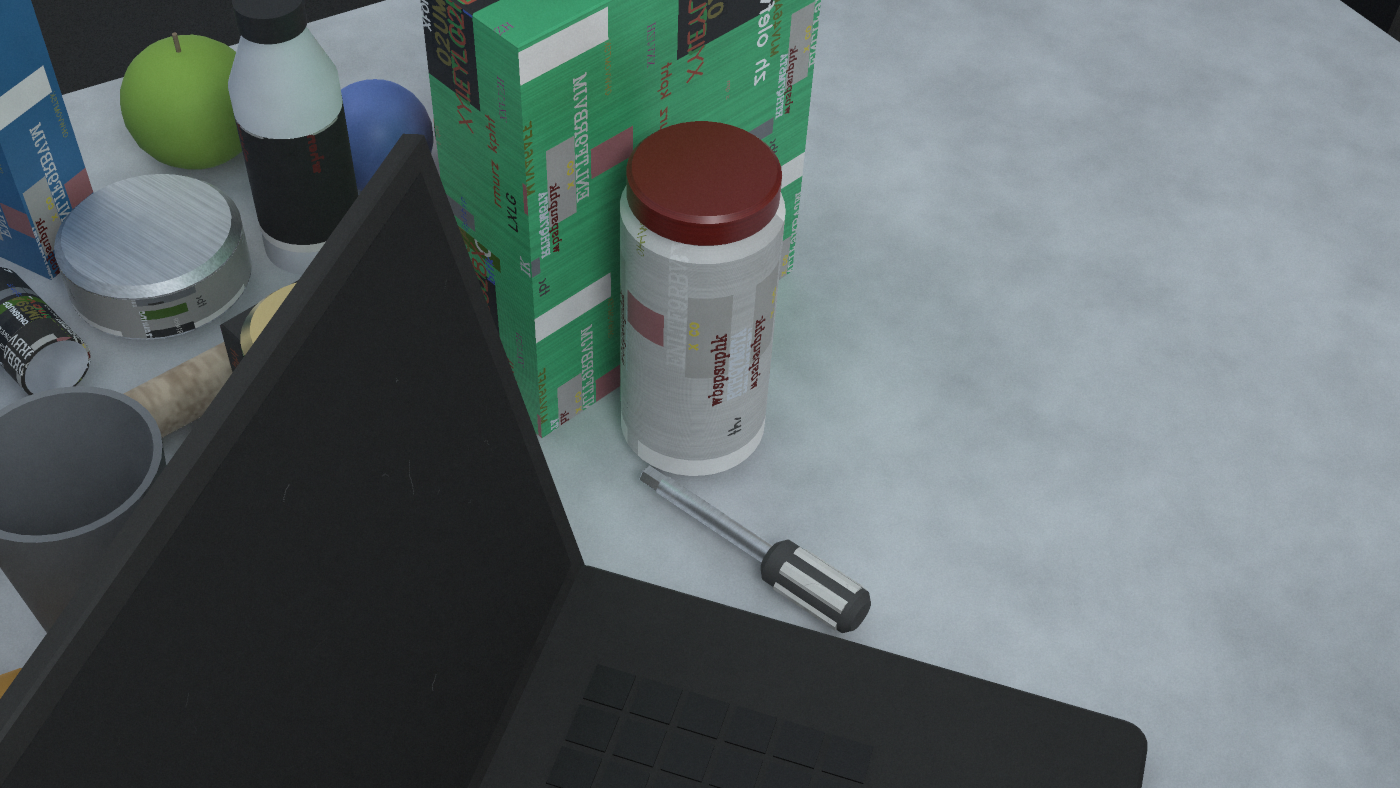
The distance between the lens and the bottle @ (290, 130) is 71.8 cm.
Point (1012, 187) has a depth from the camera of 84.5 cm.
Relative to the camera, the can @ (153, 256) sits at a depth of 73.8 cm.
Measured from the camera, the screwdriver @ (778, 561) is 65.5 cm away.
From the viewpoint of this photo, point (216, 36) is 193.4 cm away.
